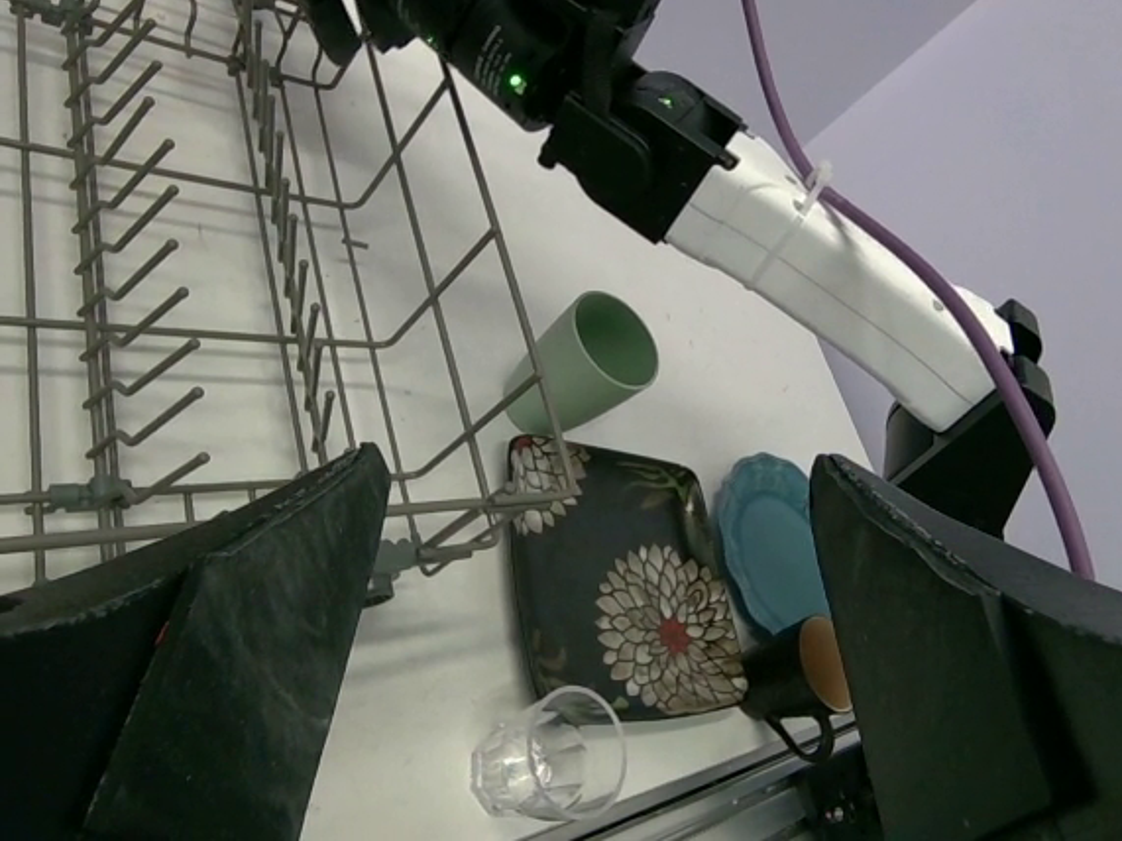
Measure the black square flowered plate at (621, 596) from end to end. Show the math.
Real size ≈ 19.2 cm
Edges: (593, 448), (644, 718)
Apparent size = √((644 - 593)² + (718 - 448)²) = 275 px
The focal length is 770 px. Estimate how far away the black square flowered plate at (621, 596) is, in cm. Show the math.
Depth = focal length · real size / apparent size = 770 · 19.2 / 275 = 53.8 cm
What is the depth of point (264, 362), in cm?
46.5
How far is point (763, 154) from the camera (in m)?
0.39
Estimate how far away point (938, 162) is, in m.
0.94
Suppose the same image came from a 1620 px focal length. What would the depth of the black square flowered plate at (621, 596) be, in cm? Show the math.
Depth = focal length · real size / apparent size = 1620 · 19.2 / 275 = 113.1 cm
